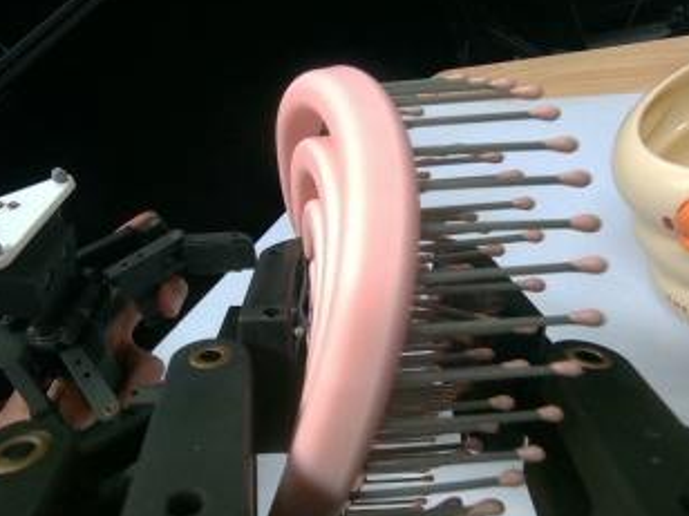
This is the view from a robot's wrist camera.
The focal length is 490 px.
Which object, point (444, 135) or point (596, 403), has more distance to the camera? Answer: Point (444, 135)
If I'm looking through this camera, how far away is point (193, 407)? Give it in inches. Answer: Approx. 2.4 inches
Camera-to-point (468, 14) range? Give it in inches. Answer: Approx. 53.4 inches
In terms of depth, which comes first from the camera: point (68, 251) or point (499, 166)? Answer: Point (68, 251)
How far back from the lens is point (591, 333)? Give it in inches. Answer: Approx. 10.3 inches
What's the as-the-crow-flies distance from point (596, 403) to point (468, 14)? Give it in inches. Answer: Approx. 59.1 inches
